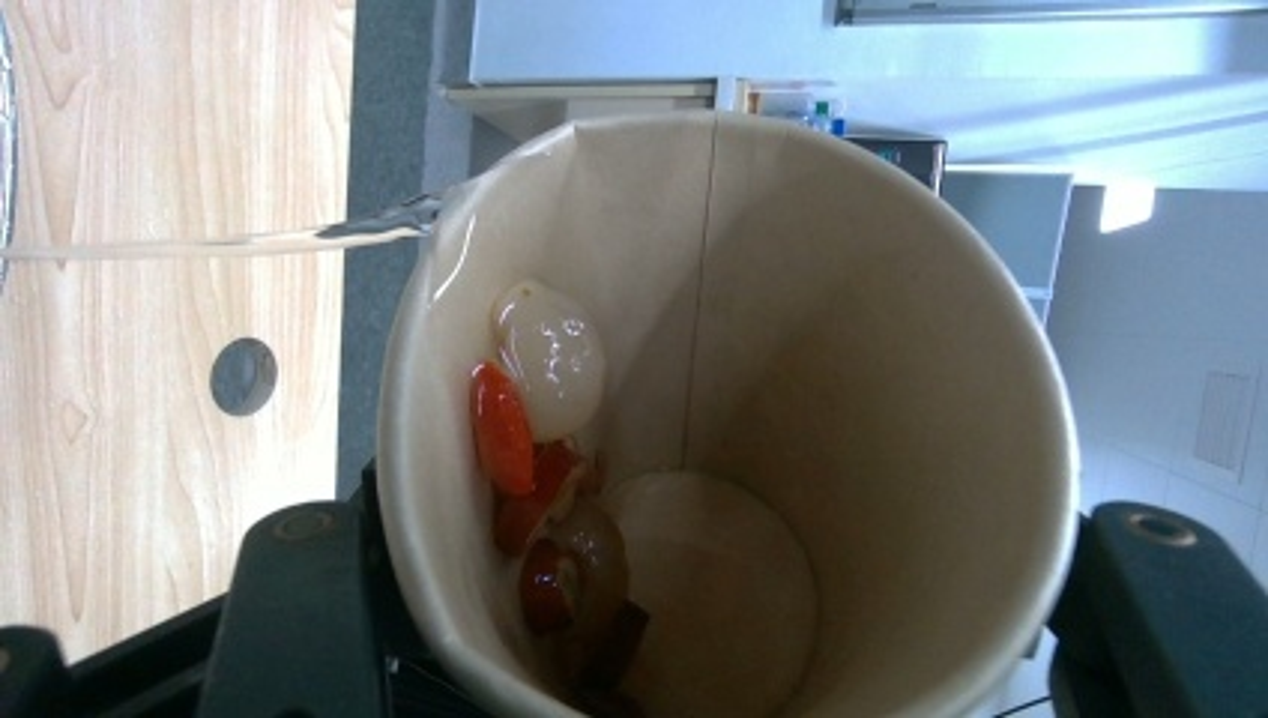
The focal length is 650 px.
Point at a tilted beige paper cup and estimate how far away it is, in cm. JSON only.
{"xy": [719, 405], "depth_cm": 16.0}
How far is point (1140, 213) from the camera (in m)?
2.118
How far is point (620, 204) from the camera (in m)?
0.110
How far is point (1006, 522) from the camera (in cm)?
7.5
